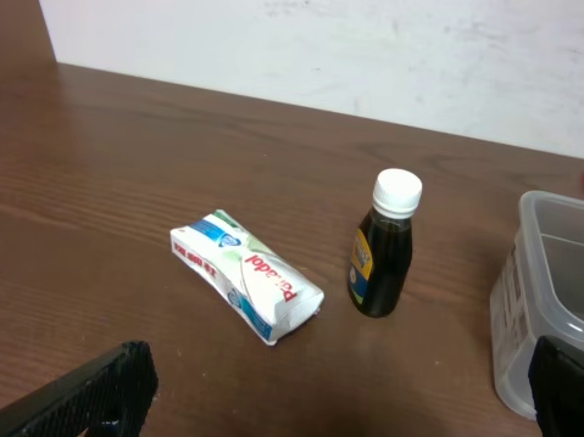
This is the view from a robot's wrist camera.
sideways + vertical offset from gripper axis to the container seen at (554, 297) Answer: Move the gripper 0.113 m to the right and 0.052 m down.
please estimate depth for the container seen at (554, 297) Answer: I'd estimate 0.200 m.
